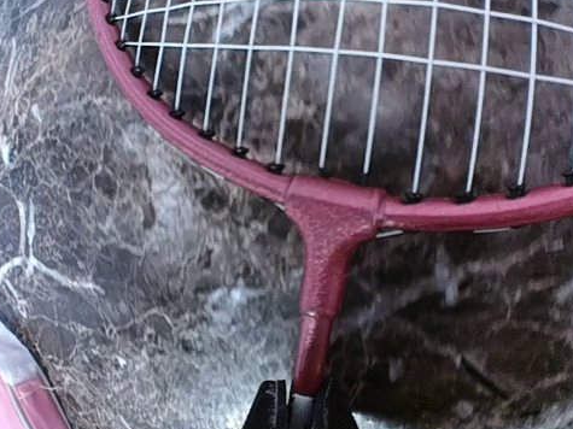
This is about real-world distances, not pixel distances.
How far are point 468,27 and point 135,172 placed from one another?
0.095 metres

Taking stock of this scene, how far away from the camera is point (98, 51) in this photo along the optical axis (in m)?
0.115

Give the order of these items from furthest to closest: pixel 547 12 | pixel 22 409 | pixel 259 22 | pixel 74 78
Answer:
pixel 22 409 > pixel 74 78 > pixel 259 22 > pixel 547 12

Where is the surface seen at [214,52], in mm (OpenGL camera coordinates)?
(-19, 41, -98)

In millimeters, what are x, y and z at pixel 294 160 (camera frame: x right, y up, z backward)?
(2, 12, -94)

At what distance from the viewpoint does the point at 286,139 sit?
9.4cm

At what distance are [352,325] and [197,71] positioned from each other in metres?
0.074

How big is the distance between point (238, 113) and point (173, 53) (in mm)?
27

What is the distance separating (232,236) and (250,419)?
0.046 m

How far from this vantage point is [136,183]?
0.115 metres

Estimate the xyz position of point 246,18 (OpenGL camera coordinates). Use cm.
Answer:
(-1.0, 4.8, -9.3)

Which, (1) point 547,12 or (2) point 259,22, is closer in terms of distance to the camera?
(1) point 547,12

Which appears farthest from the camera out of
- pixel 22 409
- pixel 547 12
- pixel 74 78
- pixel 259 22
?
pixel 22 409

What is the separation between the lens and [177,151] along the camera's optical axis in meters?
0.107

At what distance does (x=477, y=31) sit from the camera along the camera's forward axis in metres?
0.073

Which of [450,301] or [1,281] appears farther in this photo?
[1,281]

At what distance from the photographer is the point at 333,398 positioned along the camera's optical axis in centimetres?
8.4

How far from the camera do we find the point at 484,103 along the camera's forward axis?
2.95 inches

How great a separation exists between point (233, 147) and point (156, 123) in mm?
21

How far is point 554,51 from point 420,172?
1.54 inches

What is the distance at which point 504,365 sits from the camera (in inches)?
3.19

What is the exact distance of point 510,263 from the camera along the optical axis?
0.255 ft

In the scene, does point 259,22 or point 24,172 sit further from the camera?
point 24,172
